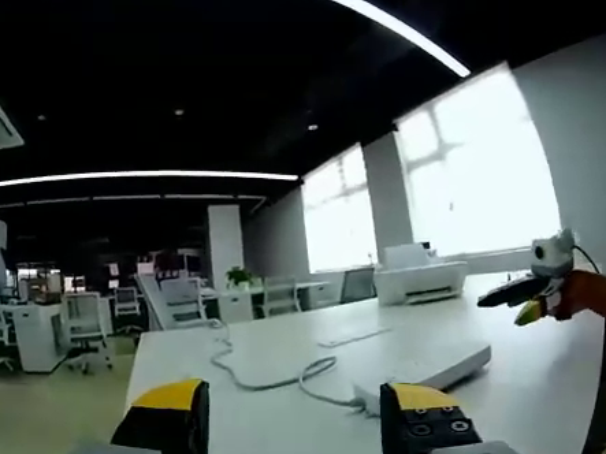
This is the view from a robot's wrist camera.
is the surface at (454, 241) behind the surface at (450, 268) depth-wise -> yes
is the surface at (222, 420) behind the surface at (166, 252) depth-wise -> no
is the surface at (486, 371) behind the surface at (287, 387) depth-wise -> no
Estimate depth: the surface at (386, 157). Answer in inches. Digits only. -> 138.5
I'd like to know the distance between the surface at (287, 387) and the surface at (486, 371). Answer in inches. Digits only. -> 12.7
